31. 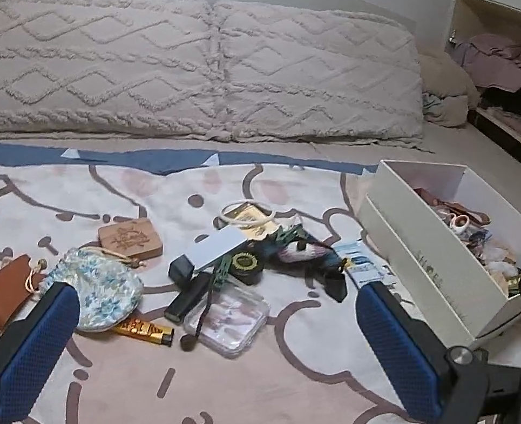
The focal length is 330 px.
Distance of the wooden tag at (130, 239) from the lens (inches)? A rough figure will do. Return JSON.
{"estimate_in": 16}
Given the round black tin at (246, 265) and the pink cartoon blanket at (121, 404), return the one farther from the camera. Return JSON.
{"estimate": "round black tin"}
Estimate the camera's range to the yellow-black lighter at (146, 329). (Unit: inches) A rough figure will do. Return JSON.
{"estimate_in": 12}
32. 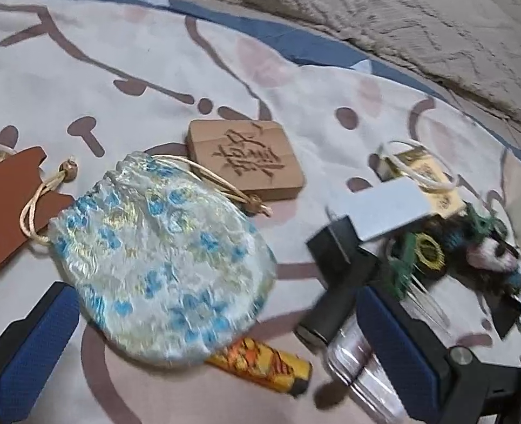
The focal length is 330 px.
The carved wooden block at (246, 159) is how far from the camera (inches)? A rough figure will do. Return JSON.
{"estimate_in": 9}
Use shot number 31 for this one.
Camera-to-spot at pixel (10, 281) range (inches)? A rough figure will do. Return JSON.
{"estimate_in": 11}
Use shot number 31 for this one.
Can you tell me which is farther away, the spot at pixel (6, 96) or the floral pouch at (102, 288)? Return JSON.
{"estimate": "spot at pixel (6, 96)"}
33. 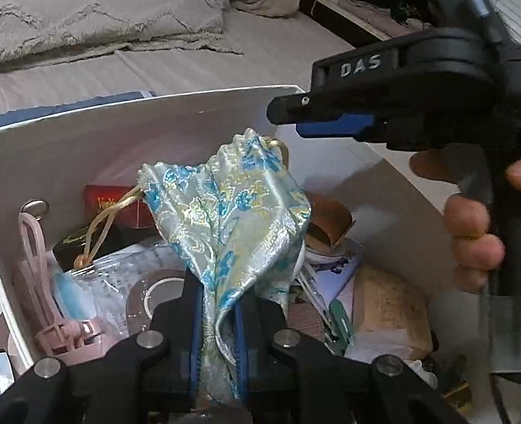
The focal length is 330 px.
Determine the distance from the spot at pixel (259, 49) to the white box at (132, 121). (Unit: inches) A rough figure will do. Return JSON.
{"estimate_in": 21}
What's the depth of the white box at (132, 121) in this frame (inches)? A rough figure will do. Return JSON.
{"estimate_in": 7}
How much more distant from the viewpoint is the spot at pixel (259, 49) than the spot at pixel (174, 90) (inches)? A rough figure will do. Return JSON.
{"estimate_in": 8}
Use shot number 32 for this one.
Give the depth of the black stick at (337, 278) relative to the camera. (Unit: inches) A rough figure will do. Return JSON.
{"estimate_in": 8}
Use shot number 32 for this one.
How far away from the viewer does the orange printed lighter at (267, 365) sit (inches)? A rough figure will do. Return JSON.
{"estimate_in": 6}
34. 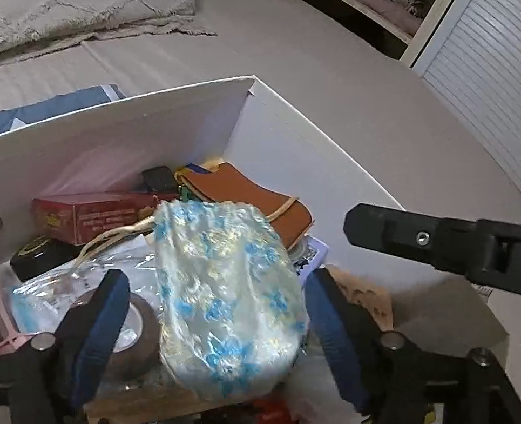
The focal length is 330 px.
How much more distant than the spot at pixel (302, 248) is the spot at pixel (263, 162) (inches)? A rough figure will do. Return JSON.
{"estimate_in": 2}
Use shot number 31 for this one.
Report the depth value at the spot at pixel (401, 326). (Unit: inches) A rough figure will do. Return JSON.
{"estimate_in": 3}
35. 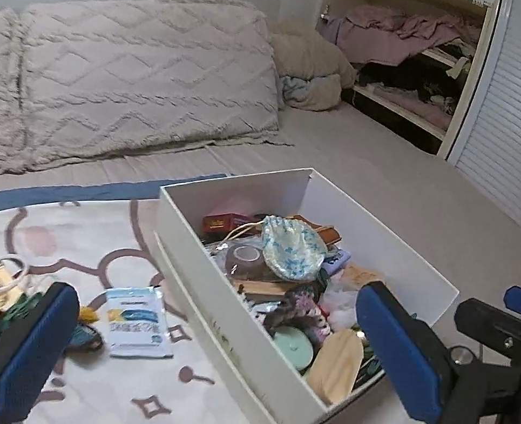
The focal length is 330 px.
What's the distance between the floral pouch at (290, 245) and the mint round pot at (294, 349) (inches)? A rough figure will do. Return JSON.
{"estimate_in": 5}
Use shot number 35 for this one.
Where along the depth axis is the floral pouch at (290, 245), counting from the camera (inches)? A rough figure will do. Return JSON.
{"estimate_in": 16}
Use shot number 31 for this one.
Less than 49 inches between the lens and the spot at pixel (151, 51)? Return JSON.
{"estimate": true}
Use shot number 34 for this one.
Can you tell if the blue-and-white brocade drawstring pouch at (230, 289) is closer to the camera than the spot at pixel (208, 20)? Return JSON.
{"estimate": true}
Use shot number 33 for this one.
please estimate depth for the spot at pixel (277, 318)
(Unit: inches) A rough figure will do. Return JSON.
{"estimate_in": 4}
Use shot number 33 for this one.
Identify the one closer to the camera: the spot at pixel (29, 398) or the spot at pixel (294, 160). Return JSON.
{"estimate": "spot at pixel (29, 398)"}
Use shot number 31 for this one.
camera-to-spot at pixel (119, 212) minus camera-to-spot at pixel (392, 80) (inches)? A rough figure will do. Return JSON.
{"estimate_in": -17}
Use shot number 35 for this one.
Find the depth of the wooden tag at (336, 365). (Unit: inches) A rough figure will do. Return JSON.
{"estimate_in": 11}
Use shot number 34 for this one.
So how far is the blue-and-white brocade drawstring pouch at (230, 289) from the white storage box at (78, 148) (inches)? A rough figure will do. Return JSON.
{"estimate_in": 5}
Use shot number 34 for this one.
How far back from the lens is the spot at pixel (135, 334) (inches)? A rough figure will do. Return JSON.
{"estimate_in": 5}
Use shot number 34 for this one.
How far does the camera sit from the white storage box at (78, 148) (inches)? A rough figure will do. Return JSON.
{"estimate_in": 7}
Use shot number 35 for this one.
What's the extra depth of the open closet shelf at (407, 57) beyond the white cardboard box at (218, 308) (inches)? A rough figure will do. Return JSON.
{"estimate_in": 30}
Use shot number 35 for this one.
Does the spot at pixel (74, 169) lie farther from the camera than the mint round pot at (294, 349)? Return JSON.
{"estimate": true}
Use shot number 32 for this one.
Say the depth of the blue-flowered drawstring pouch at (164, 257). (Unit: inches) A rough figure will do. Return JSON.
{"estimate_in": 6}
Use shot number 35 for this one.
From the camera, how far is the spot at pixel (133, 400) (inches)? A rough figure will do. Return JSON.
{"estimate_in": 10}
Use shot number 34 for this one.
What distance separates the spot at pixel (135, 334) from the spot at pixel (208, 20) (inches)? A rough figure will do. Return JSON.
{"estimate_in": 25}
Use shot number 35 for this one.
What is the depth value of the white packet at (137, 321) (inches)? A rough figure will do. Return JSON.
{"estimate_in": 13}
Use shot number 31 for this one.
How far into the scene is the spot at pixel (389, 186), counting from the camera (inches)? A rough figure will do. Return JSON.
{"estimate_in": 19}
